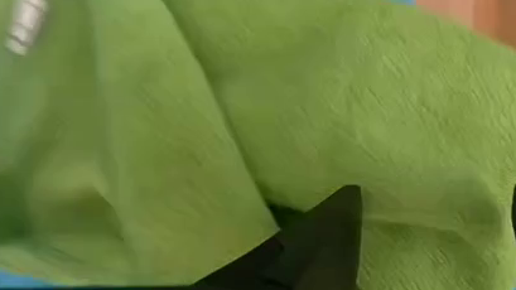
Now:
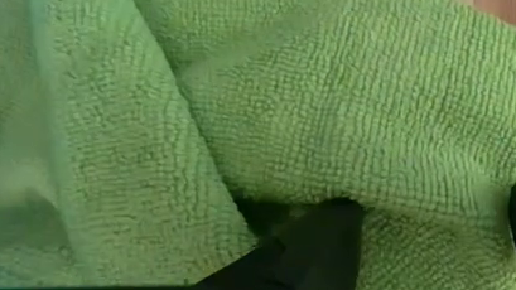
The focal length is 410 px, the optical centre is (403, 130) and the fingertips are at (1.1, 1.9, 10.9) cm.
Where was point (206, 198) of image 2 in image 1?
[241, 198]
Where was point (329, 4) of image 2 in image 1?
[346, 29]
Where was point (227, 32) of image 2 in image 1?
[258, 53]
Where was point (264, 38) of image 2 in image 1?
[290, 60]
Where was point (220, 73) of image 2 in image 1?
[252, 90]
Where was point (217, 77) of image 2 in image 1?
[250, 94]
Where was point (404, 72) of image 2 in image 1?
[411, 90]
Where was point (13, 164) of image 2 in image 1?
[70, 163]
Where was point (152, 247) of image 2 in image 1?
[196, 239]
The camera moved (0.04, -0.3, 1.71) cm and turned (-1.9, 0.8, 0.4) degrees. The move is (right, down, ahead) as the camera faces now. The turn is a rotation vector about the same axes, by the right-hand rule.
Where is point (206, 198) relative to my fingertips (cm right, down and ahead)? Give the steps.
In image 1: (241, 198)
Lens distortion: small
Without the rotation = (241, 198) rotated by (1.9, -0.8, -0.4) degrees = (236, 186)
Disparity in x = 236 - 206 = 30 px
Pixels from centre = 236 - 403 = -167 px
Depth = (focal length × move right - pixels from centre × move ahead) / disparity = (410 × 0.04 - (-167) × 1.71) / 30 = (16.4 - (-285.57)) / 30 = 301.97 / 30 = 10.1 cm
Right of the camera = (x - centre x) × depth / focal length = (206 - 403) × 10.1 / 410 = -4.9 cm
Down from the camera = (y - centre y) × depth / focal length = (198 - 130) × 10.1 / 410 = 1.7 cm
From the fingertips = (right, down, depth) - fingertips = (-4.9, 1.7, 10.1) - (1.1, 1.9, 10.9) = (-6.0, -0.2, -0.8) cm
Is that point where the fingertips would close? no
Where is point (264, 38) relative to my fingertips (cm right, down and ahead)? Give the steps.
In image 1: (290, 60)
Lens distortion: small, but the shift is too small to rely on once the turn is undone
Depth ≈ 10.6 cm
Right of the camera = (x - centre x) × depth / focal length = (264 - 403) × 10.6 / 410 = -3.6 cm
Down from the camera = (y - centre y) × depth / focal length = (38 - 130) × 10.6 / 410 = -2.4 cm
From the fingertips = (right, down, depth) - fingertips = (-3.6, -2.4, 10.6) - (1.1, 1.9, 10.9) = (-4.7, -4.3, -0.3) cm
Is that point where the fingertips would close? no
